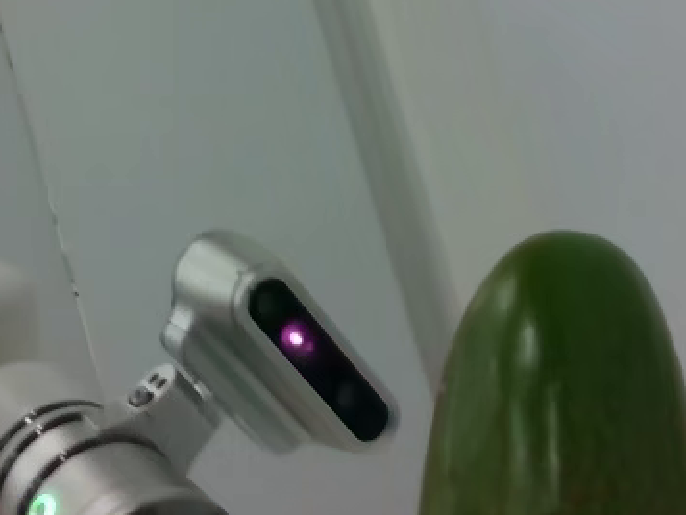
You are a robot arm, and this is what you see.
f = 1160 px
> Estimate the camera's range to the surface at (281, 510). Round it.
1.3 metres
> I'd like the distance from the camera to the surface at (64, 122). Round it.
1.3 metres
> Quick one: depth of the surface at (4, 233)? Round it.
1.3 metres
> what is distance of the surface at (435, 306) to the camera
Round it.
1.3 metres
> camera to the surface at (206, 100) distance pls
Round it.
1.3 metres
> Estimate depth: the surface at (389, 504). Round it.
1.3 metres
